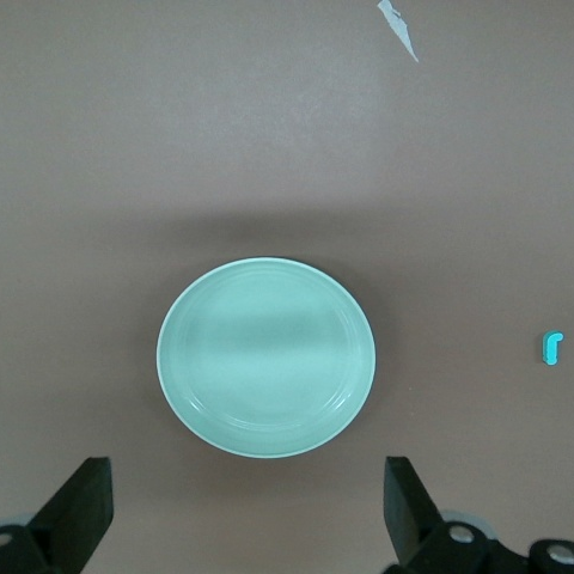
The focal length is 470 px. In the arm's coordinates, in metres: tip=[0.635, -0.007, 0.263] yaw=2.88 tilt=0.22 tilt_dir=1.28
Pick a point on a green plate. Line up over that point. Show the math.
Green plate: at (268, 353)
Going straight down, the gripper lands at: (268, 273)
Offset right in the image ≈ -0.002 m
Offset up in the image ≈ -0.079 m
Image right, in the arm's axes = (cos(yaw), sin(yaw)) = (cos(2.88), sin(2.88)) = (-0.966, 0.259)
Image up, in the arm's axes = (-sin(yaw), cos(yaw)) = (-0.259, -0.966)
Move = offset right · image right + offset up · image up = -0.002 · (-0.966, 0.259) + (-0.079) · (-0.259, -0.966) = (0.022, 0.076) m
New position = tip + move = (0.635, -0.007) + (0.022, 0.076) = (0.657, 0.069) m
Length of the move = √(0.022² + 0.076²) = 0.079 m
Lined up already (within 0.02 m)? 0.079 ≥ 0.02, so no
